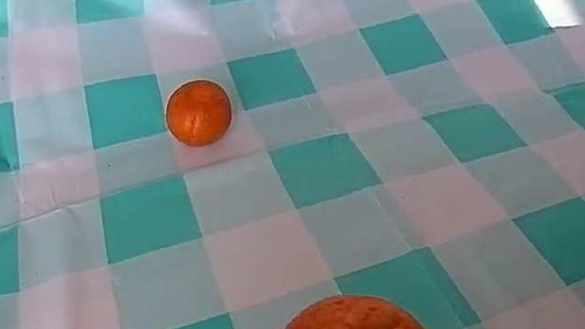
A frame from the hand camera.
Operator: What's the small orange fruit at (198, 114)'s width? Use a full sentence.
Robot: A grasp on the small orange fruit at (198, 114) requires a jaw opening of about 4.3 cm.
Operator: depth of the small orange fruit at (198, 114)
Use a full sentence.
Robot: The estimated depth of the small orange fruit at (198, 114) from the camera is 35.0 cm.
